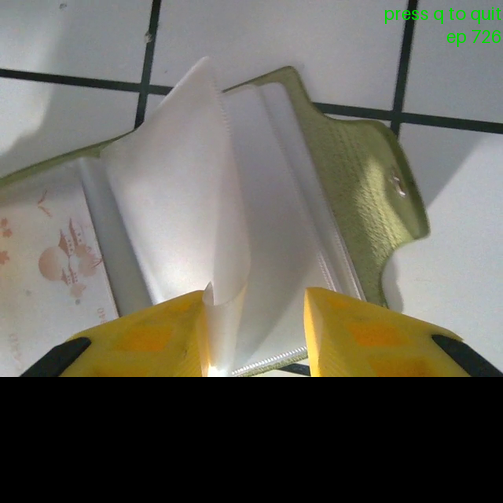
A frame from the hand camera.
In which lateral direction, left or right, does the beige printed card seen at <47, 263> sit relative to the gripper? Left, as far as I can tell.
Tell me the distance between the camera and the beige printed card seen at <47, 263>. The depth is 0.121 m.
